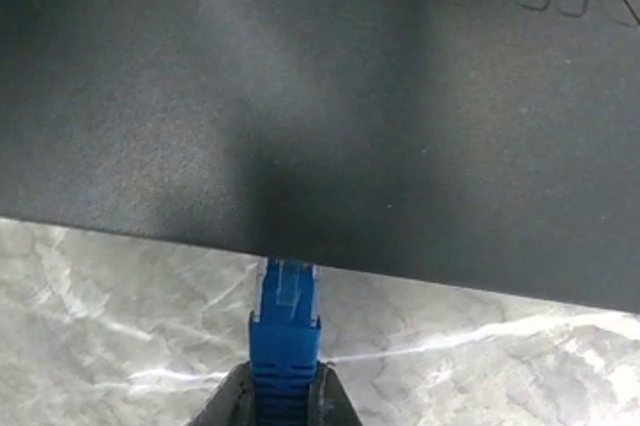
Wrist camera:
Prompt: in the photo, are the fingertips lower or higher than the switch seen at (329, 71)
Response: lower

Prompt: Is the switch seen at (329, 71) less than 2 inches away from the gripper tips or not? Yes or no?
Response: no

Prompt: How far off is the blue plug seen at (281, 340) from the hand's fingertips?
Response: 2.2 centimeters

